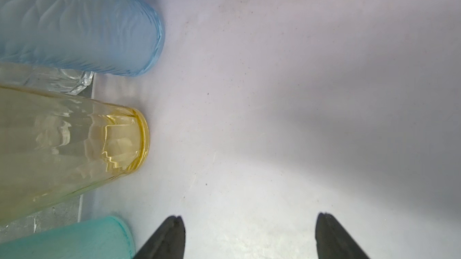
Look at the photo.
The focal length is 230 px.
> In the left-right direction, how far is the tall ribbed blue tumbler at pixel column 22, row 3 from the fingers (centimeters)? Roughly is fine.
11 cm left, roughly.
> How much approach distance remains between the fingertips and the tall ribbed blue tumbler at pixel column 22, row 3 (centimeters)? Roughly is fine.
The tall ribbed blue tumbler at pixel column 22, row 3 is 6 cm ahead.
